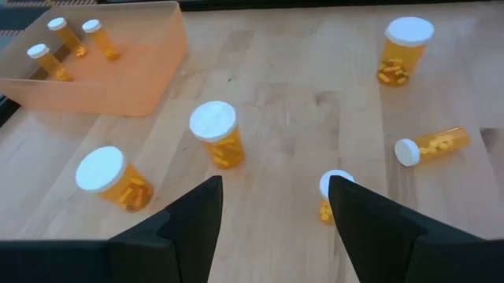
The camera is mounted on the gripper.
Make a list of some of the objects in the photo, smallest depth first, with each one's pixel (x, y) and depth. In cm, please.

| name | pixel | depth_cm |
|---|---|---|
| orange pill bottle | [105, 172] | 22.2 |
| orange pill bottle | [214, 123] | 23.6 |
| orange pill bottle | [409, 152] | 23.9 |
| orange pill bottle | [407, 38] | 26.6 |
| orange pill bottle | [40, 53] | 36.7 |
| orange pill bottle | [94, 27] | 38.8 |
| orange pill bottle | [59, 25] | 41.0 |
| orange plastic bin | [150, 38] | 44.5 |

